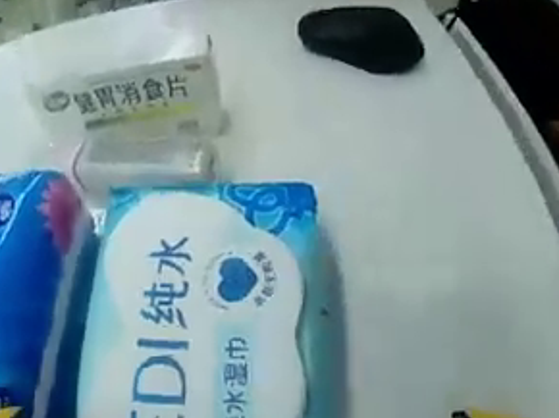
Give me the depth of the point at (523,301).
A: 19.3 centimetres
B: 13.2 centimetres

A

Give me the depth of the point at (280,99).
A: 28.0 centimetres
B: 15.5 centimetres

A

Give me the depth of the point at (236,376).
A: 34.0 centimetres
B: 20.3 centimetres
C: 12.1 centimetres
D: 57.0 centimetres

C

Give me the depth of the point at (81,384).
A: 12.0 centimetres
B: 106.3 centimetres
C: 51.5 centimetres
D: 24.9 centimetres

A

Give me the depth of the point at (49,264).
A: 15.8 centimetres
B: 32.0 centimetres

A

Give me the depth of the point at (405,405).
A: 5.6 centimetres
B: 16.7 centimetres
C: 3.2 centimetres
D: 9.7 centimetres

B

how far away is the point at (85,176) from the camera in this shot
A: 21.6 centimetres
B: 10.8 centimetres
C: 5.4 centimetres
D: 2.7 centimetres

A

I need the actual distance from the point at (236,376) to the point at (280,99), not the on-screen one.
A: 33.7 centimetres
B: 55.2 centimetres
C: 20.6 centimetres

C

